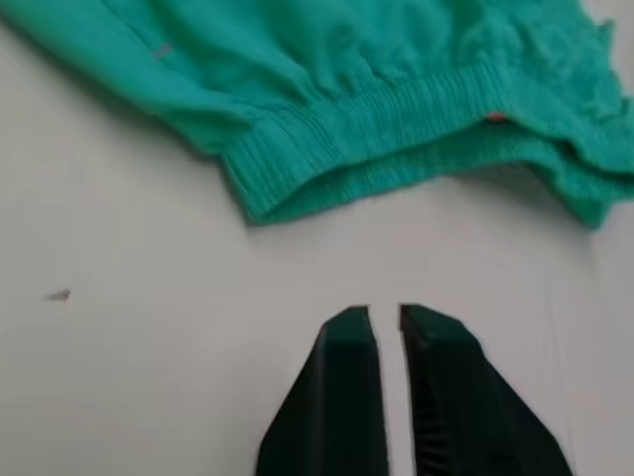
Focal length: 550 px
How far away does the point at (247, 114) sit from the point where this was shot?
1) 33.4 centimetres
2) 16.8 centimetres
2)
Work out how far the point at (466, 406) is from the camera's viewpoint.
1) 48.5 centimetres
2) 25.0 centimetres
3) 6.7 centimetres
4) 12.9 centimetres
3)
What is the distance between the camera and the point at (280, 275)?
1) 10.7 centimetres
2) 28.7 centimetres
3) 17.5 centimetres
3)
What's the depth to the point at (540, 53)?
1) 25.3 centimetres
2) 15.4 centimetres
3) 41.7 centimetres
1)
